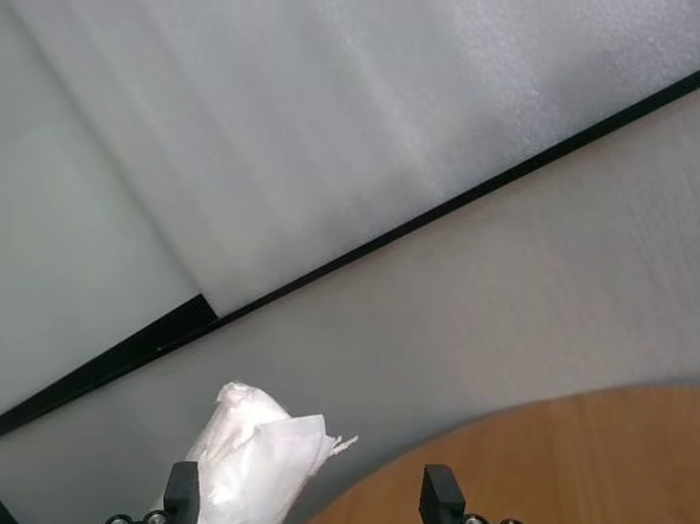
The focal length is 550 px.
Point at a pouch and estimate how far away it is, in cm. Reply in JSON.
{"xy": [241, 483], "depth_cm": 20.1}
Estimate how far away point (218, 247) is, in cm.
72.2
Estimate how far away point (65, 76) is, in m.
0.713
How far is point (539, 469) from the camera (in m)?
0.505
